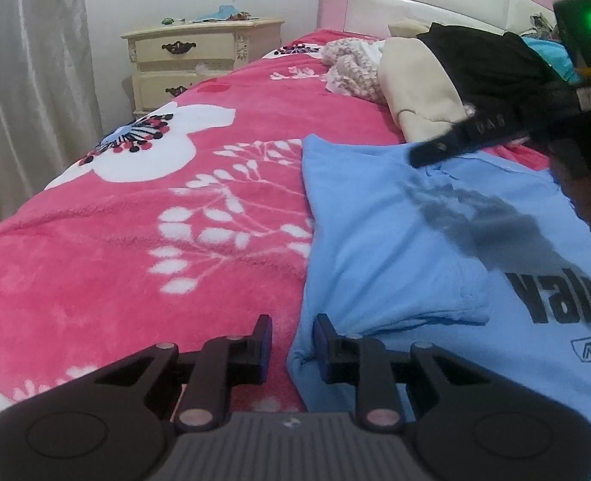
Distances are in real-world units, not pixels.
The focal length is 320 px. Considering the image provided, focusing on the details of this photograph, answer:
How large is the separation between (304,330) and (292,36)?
1405mm

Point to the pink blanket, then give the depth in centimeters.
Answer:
(139, 257), 17.5 centimeters

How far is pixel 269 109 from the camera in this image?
1.208ft

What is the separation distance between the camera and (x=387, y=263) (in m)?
0.18

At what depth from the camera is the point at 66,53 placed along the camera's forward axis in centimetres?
81.2

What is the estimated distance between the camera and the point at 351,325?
148 mm

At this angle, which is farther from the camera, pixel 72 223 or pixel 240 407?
pixel 72 223

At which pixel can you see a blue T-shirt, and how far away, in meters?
(394,231), 0.204 meters

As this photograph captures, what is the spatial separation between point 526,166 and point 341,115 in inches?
10.66

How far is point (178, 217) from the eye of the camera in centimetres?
20.4

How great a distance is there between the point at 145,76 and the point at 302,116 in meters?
1.16

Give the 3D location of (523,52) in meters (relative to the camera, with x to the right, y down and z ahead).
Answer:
(0.360, -0.294, 0.338)

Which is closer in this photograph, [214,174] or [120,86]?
[214,174]

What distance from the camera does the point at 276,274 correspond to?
17.7 centimetres

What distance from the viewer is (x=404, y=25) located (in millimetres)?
514

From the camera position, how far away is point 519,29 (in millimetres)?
813

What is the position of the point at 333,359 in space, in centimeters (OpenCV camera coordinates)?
(1.2, 3.7, 9.5)

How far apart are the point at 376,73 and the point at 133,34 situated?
3.738 ft
